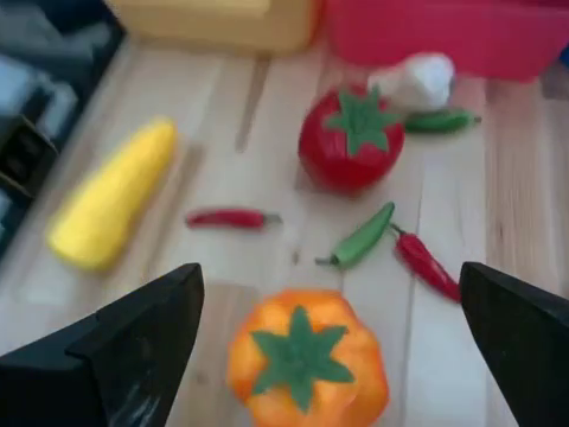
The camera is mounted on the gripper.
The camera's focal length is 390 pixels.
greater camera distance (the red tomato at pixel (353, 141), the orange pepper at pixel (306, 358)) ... red tomato
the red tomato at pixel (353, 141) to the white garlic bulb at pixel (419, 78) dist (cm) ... 9
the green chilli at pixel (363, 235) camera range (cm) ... 25
